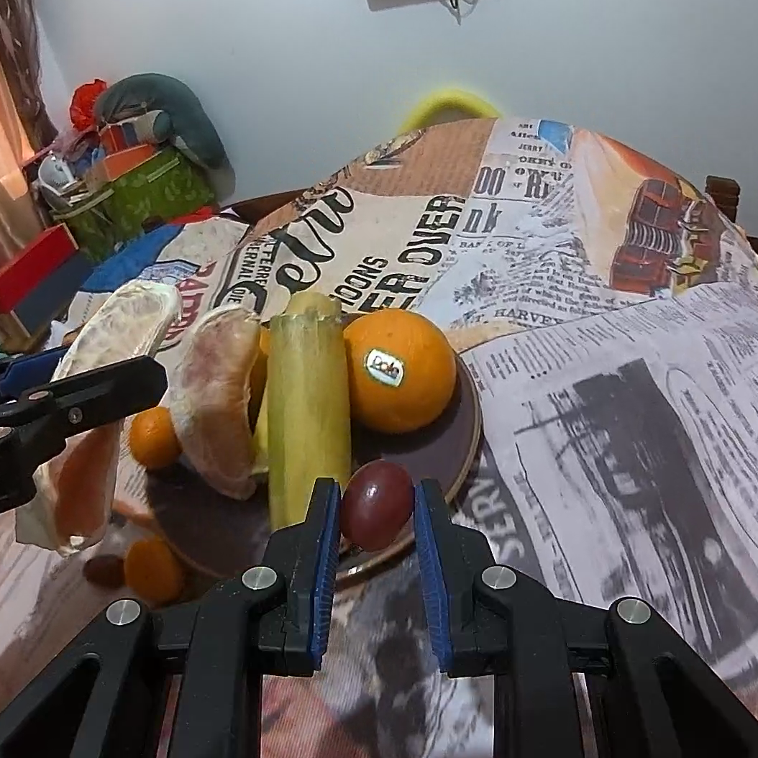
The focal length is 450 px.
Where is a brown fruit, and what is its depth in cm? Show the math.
Position in the image: (378, 495)
Opposite edges: (353, 543), (399, 465)
Size in pixels = √((399 − 353)² + (543 − 465)²) = 91 px
Actual size ≈ 2.5 cm
Depth = focal length × actual size ÷ size in pixels = 450 × 2.5 ÷ 91 = 12.4 cm
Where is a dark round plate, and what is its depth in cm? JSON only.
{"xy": [218, 533], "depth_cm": 21.1}
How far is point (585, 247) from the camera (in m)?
0.34
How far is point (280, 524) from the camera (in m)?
0.17
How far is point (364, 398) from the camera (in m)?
0.21
